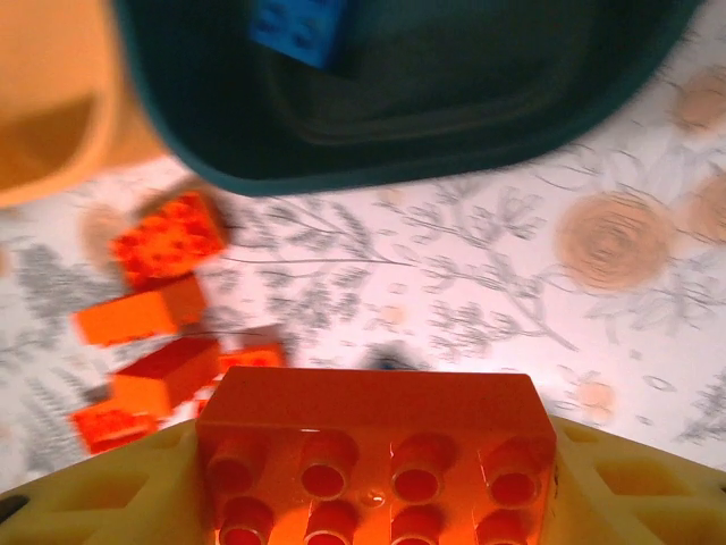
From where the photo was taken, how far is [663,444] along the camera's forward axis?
18.3 cm

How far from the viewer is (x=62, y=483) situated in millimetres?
68

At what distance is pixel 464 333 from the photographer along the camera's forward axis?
0.654 ft

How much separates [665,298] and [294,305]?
0.16 m

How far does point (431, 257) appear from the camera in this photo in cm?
19.6

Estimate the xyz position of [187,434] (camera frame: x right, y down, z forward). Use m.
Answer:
(-0.034, 0.030, 0.083)

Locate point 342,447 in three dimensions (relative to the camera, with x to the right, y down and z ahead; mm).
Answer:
(-4, 30, 74)

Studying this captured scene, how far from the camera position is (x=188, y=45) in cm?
16.3

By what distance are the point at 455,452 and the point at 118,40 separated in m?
0.16

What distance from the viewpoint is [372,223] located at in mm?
201

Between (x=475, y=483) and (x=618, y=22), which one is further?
(x=618, y=22)

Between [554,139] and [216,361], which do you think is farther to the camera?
[216,361]

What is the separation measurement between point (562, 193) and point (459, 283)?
5.5 cm

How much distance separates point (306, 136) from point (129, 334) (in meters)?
0.14

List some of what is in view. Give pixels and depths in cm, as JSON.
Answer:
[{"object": "blue bricks", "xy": [297, 27], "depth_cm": 16.8}, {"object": "teal tub", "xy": [454, 125], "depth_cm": 17.3}, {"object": "orange brick", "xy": [374, 426], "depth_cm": 7.5}]

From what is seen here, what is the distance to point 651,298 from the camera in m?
0.17

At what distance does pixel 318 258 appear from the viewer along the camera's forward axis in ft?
0.70

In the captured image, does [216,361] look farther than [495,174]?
Yes
